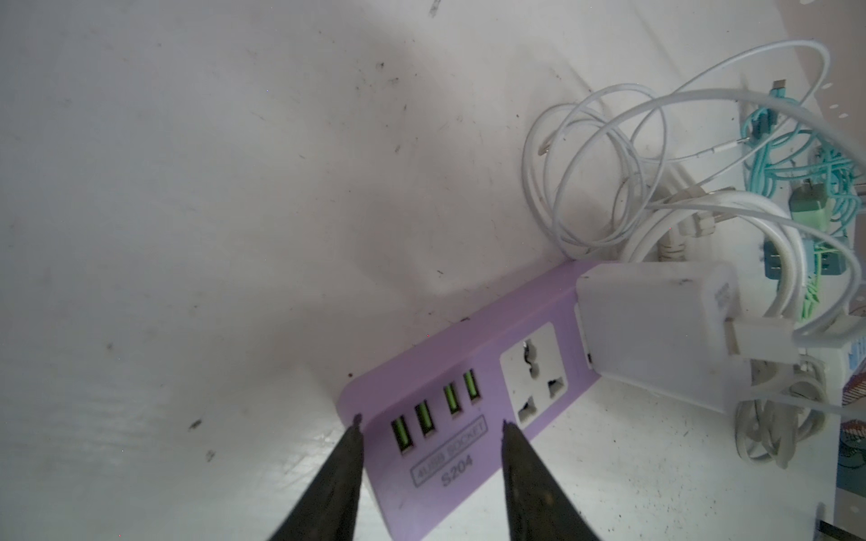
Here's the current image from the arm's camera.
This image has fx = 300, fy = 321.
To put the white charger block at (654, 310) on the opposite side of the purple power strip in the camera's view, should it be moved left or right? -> Left
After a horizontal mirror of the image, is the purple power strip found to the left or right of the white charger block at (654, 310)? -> Right
